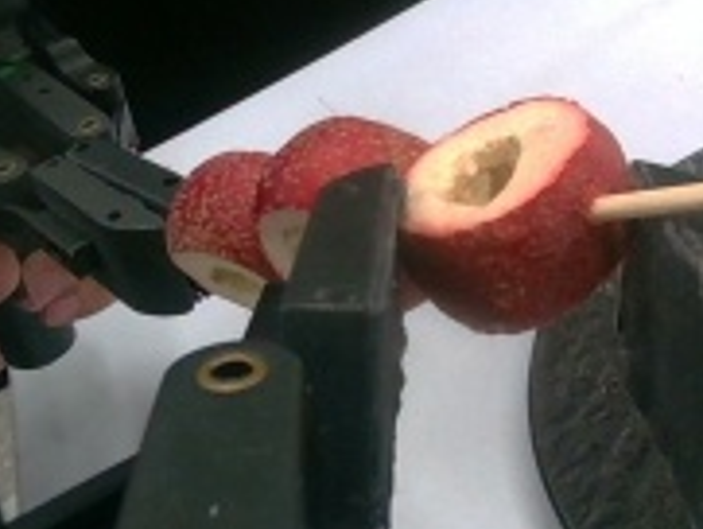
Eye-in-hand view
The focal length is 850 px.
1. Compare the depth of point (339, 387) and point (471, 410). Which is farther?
I'd go with point (471, 410).
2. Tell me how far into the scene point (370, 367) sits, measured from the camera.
Point (370, 367) sits about 7.1 cm away.
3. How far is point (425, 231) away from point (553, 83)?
Approximately 34.0 cm.
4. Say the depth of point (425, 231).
9.0 cm from the camera.
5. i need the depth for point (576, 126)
It's roughly 8.7 cm from the lens.
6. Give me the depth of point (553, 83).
The depth is 40.6 cm.
